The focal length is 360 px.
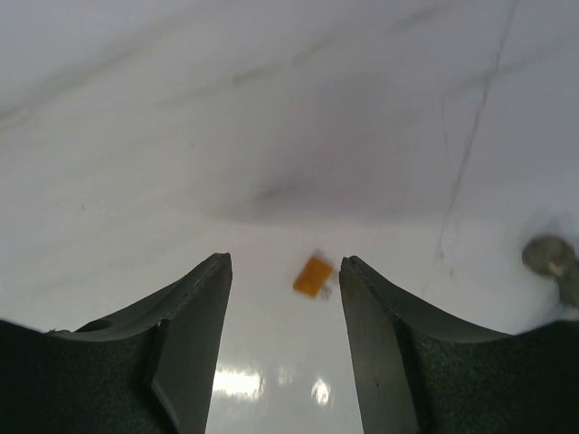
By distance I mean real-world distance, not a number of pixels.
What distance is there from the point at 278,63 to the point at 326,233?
8.0 centimetres

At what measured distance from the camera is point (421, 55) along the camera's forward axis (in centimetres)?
15.5

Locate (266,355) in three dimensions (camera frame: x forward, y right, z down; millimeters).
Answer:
(185, -13, 71)

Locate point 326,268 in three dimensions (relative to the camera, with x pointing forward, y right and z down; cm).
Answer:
(17.5, 1.7, 2.4)

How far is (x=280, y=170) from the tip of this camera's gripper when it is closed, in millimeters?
43

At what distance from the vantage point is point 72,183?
164 millimetres

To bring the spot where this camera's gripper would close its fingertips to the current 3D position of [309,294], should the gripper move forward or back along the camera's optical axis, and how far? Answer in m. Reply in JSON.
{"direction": "forward", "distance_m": 0.029}

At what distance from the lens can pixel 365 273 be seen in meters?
0.117

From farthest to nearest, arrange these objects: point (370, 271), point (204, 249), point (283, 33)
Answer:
point (204, 249) → point (283, 33) → point (370, 271)

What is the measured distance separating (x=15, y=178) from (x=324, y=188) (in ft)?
0.468

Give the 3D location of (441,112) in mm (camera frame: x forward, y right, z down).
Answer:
(161, 68, -49)

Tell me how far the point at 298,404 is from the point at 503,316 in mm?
118

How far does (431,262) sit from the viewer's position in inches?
6.94

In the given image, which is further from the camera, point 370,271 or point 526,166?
point 526,166

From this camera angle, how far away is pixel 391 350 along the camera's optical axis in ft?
0.253

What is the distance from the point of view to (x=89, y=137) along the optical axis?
0.522ft

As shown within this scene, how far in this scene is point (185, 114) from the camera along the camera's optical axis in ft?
0.519

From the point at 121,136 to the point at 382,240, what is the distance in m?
0.131

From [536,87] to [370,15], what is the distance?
8.2cm

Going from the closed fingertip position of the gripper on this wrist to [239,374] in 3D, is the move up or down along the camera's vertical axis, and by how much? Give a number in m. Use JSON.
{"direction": "down", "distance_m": 0.064}

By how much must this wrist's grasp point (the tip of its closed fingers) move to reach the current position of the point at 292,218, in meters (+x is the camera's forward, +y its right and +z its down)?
(0.021, 0.006, -0.018)

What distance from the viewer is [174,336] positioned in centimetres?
7.8

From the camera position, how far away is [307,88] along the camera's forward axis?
6.18 inches

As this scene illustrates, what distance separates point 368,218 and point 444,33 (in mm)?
88

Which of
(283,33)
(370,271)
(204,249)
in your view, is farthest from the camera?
(204,249)

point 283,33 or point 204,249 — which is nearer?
point 283,33

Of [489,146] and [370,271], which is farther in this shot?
[489,146]
